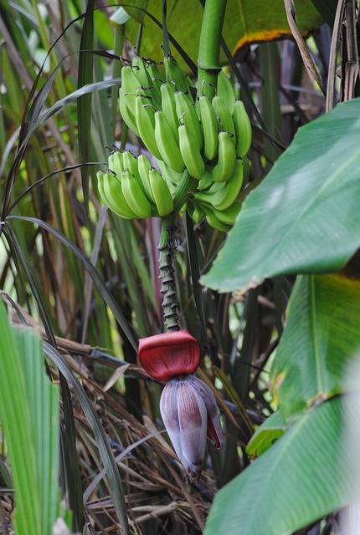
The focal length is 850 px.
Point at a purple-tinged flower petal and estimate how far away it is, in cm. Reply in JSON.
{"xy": [185, 423], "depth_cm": 150.8}
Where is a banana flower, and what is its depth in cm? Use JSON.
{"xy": [182, 395], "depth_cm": 153.2}
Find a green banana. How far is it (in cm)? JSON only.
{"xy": [208, 127], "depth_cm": 165.6}
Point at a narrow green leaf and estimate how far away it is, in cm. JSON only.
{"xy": [90, 272], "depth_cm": 175.5}
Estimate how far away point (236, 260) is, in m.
1.230
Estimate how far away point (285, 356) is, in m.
1.326
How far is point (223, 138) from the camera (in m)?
1.637
